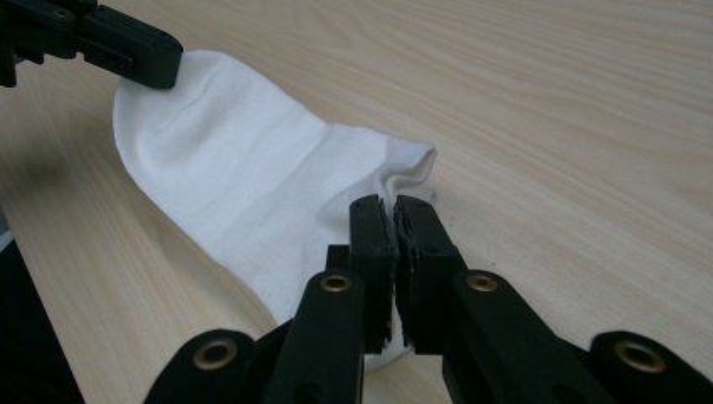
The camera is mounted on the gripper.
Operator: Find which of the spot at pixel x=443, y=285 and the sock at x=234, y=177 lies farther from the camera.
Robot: Probably the sock at x=234, y=177.
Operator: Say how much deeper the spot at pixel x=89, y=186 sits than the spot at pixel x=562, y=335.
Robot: I'd say 3.6 in.
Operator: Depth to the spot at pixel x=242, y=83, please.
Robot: 7.5 in.
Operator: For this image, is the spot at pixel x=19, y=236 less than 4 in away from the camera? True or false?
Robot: False.
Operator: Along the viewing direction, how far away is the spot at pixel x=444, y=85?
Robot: Maybe 8.6 in.
